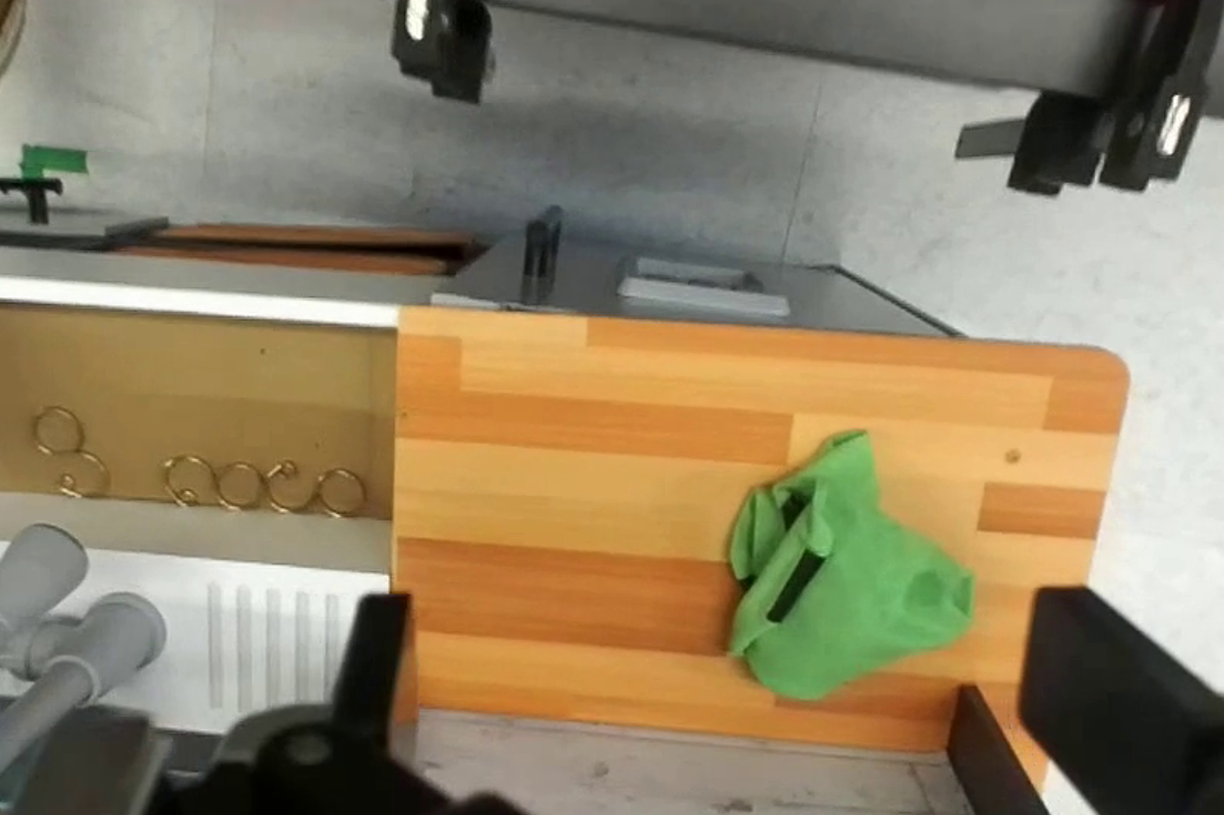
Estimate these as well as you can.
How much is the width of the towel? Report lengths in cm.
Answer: 12.4 centimetres
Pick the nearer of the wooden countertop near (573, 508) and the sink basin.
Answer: the wooden countertop
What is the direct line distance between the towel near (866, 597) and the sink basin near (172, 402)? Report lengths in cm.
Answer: 46.6 centimetres
